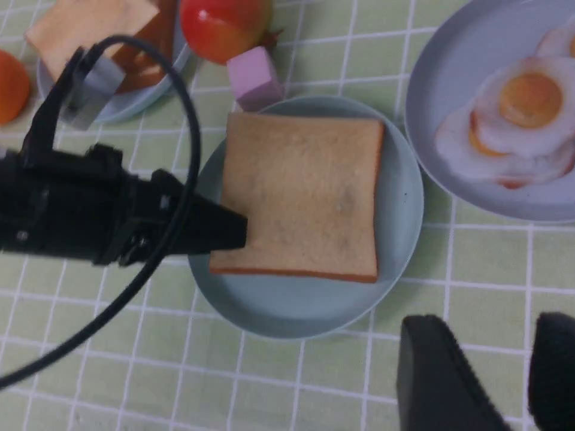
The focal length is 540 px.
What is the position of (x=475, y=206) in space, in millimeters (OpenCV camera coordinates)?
(121, -6, 356)

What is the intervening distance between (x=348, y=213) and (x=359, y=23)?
0.176 meters

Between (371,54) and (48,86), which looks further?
(48,86)

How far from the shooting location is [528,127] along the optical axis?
0.363 meters

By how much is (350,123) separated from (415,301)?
0.137 metres

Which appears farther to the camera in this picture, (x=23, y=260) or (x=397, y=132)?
(x=23, y=260)

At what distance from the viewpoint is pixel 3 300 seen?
0.508m

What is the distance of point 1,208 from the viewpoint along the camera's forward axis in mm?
288

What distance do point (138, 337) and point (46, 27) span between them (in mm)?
318

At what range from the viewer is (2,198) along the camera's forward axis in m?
0.288

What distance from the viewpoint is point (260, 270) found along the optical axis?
15.25 inches

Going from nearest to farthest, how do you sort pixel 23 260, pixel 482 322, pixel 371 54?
1. pixel 482 322
2. pixel 371 54
3. pixel 23 260

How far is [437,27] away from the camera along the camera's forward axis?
1.340ft

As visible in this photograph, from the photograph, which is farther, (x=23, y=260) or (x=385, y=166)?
(x=23, y=260)

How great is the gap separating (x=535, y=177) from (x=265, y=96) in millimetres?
211

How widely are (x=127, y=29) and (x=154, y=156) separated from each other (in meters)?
0.116

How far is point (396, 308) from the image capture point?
0.373 m

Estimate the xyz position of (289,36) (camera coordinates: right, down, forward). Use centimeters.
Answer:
(0.2, -15.8, 48.4)

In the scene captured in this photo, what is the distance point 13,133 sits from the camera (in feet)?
1.892

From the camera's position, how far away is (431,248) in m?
0.378

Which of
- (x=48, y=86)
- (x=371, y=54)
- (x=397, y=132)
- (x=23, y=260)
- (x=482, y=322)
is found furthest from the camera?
(x=48, y=86)

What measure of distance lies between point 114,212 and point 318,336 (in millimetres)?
156

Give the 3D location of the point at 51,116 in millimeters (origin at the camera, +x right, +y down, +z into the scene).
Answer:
(-154, -65, 351)
